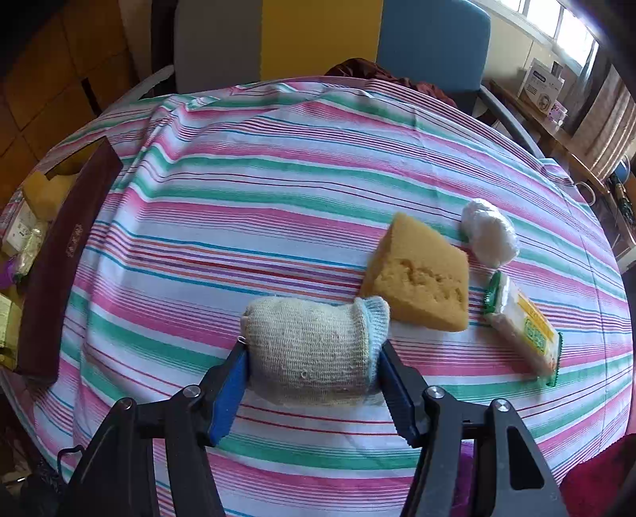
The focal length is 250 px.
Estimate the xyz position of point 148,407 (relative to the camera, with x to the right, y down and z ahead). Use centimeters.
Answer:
(-5.9, 4.7, 6.4)

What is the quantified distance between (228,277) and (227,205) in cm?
6.7

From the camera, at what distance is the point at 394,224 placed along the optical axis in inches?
5.77

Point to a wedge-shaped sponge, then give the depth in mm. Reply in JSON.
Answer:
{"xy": [421, 275], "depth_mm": 136}

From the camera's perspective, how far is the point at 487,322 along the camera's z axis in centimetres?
15.4

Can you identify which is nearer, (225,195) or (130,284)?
(130,284)

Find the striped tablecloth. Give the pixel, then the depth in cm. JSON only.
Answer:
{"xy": [278, 191], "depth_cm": 19.7}

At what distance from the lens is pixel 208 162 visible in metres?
0.212

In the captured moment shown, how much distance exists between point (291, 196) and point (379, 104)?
0.195 metres

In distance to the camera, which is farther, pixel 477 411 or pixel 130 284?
pixel 130 284

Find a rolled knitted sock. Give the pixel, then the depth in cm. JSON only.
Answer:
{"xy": [314, 346], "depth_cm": 10.0}

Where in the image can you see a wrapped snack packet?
(525, 326)

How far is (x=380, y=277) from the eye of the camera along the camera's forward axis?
0.133 meters

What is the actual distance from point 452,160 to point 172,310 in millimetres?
326

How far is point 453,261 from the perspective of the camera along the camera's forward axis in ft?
0.470

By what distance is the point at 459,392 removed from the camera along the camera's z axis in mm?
132

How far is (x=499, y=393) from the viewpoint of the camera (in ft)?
0.424

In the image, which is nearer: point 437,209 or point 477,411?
point 477,411

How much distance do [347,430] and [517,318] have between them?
0.147 meters

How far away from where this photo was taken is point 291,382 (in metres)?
0.098

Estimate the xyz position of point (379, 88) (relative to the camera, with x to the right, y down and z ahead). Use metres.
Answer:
(0.098, -0.276, 0.267)
